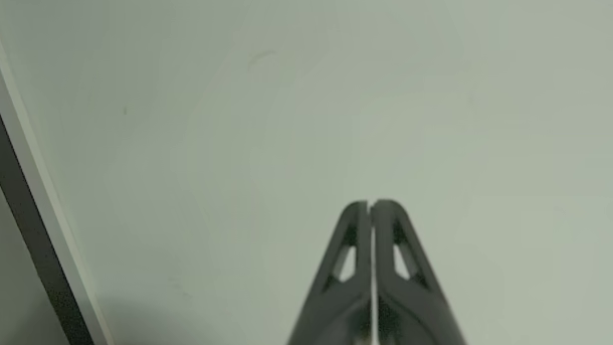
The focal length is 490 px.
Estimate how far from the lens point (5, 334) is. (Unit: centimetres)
Its depth is about 72 cm.
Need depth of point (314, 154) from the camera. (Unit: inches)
Depth: 24 in.
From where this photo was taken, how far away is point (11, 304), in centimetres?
Looks like 73 cm.
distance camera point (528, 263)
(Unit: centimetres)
I'd estimate 66 cm.
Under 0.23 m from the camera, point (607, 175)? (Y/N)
N.
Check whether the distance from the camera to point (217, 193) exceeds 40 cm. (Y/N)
Y.
